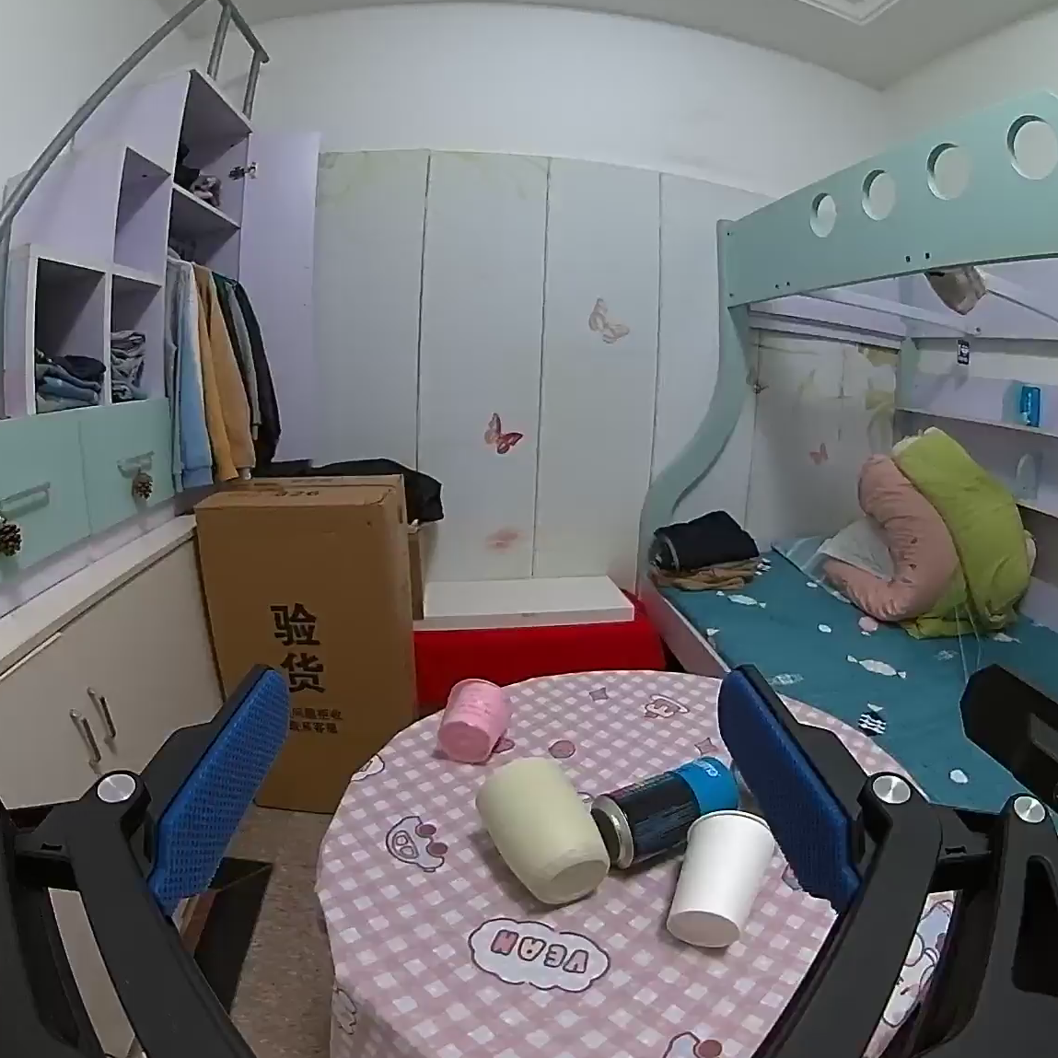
Q: The dark blue can at (665, 808) is not as close as the pink cup at (473, 721) to which side edge of the photo, left or right?
A: left
Q: Scanning the image column by column from right to left, which do you reach first, the pink cup at (473, 721) or the dark blue can at (665, 808)?
A: the dark blue can
